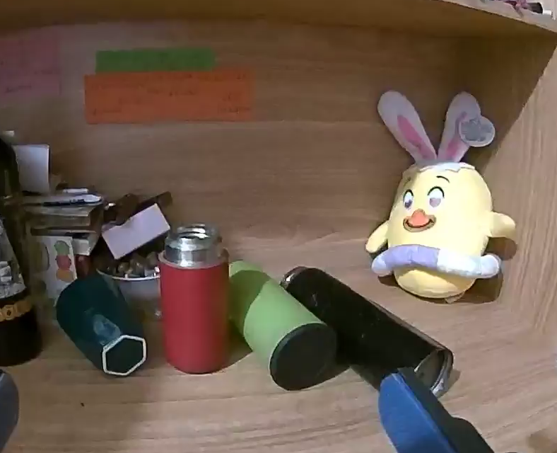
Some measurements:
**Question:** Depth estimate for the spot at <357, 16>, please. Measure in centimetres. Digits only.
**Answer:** 47.1

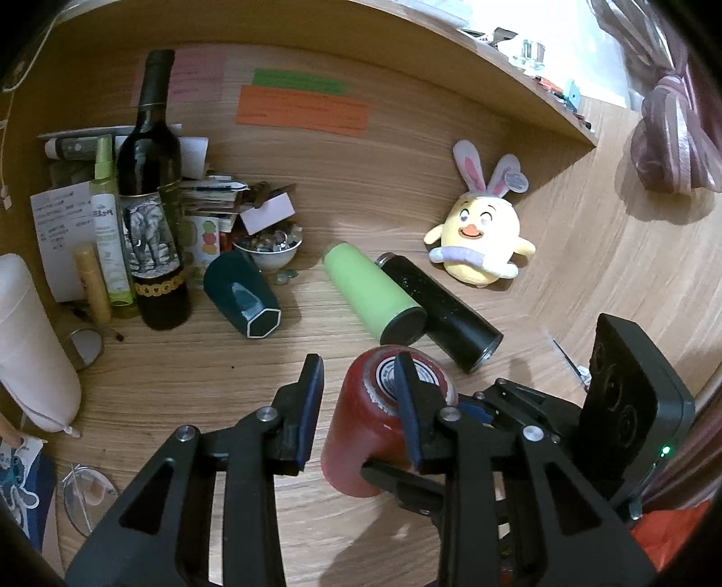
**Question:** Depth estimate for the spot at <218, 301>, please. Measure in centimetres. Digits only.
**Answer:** 28.3

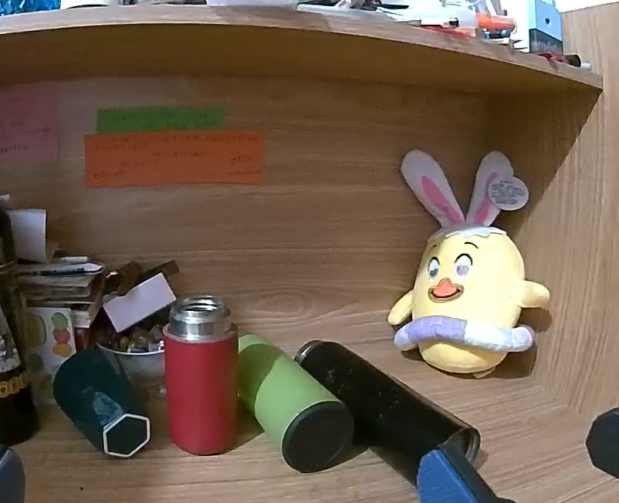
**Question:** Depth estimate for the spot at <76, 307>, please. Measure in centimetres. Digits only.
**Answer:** 42.5

